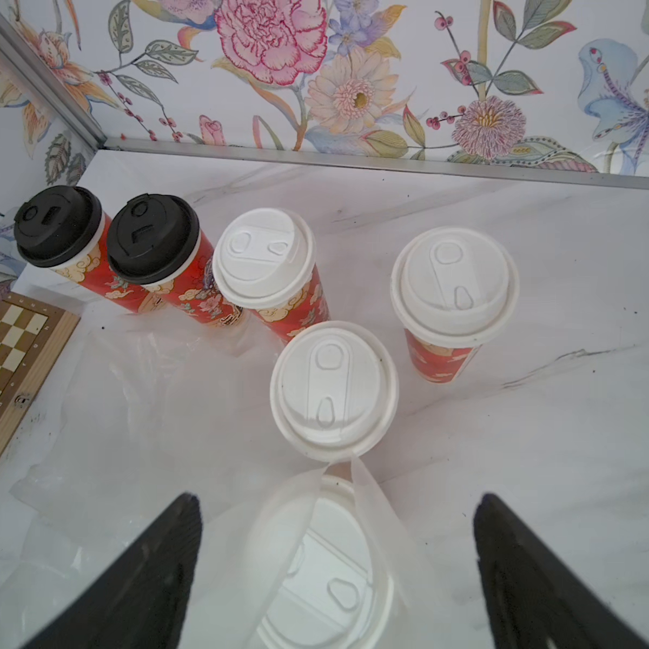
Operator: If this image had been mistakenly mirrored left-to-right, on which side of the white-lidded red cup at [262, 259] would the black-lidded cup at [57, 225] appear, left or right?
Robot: right
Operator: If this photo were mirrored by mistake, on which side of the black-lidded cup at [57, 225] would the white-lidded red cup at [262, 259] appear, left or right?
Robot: left
